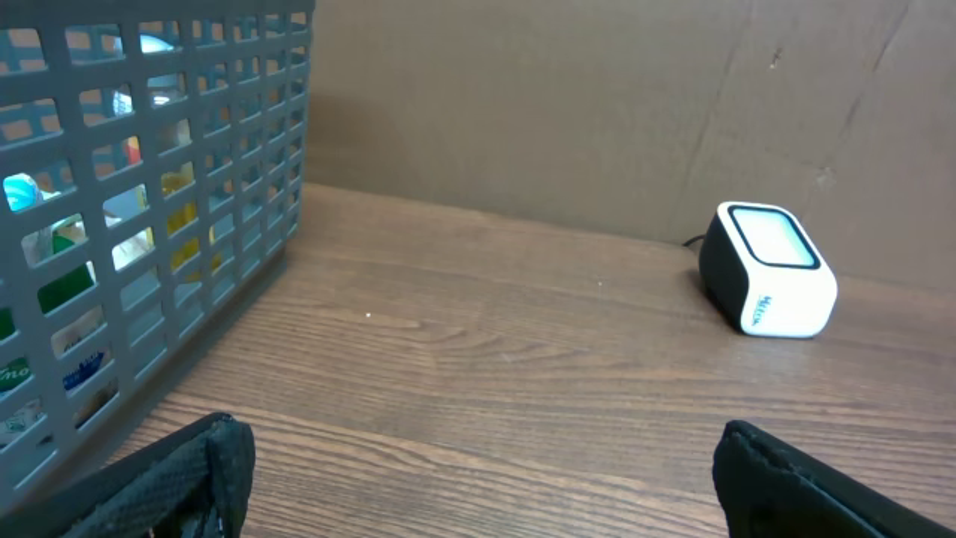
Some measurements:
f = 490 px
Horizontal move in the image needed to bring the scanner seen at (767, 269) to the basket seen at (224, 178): left.
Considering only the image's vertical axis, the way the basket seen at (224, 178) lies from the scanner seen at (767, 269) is up.
